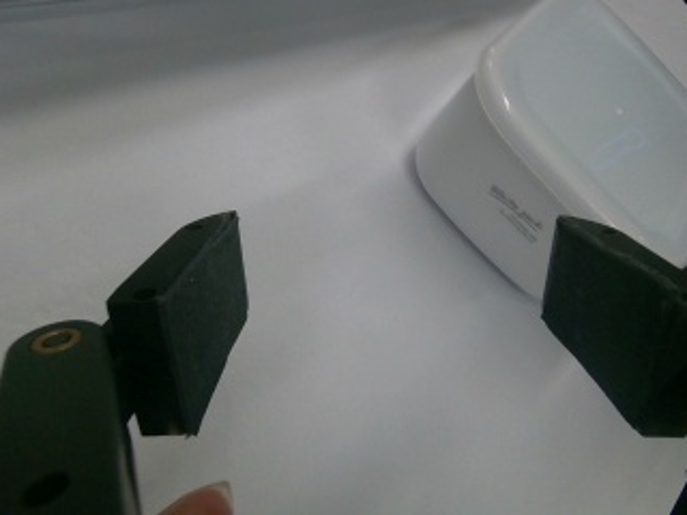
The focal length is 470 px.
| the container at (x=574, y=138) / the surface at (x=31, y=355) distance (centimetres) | 17 |
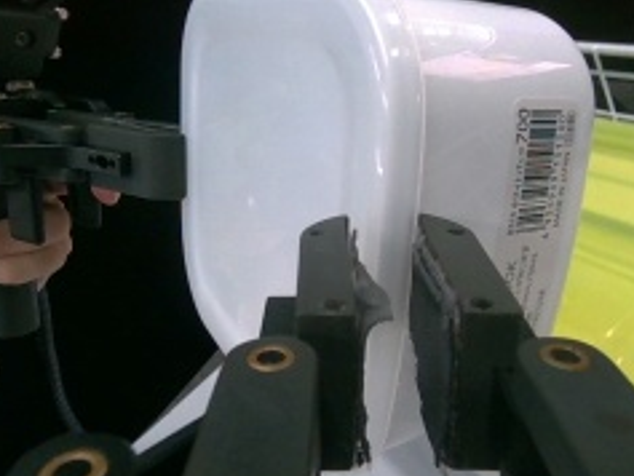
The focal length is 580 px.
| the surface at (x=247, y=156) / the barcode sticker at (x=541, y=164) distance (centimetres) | 9 |
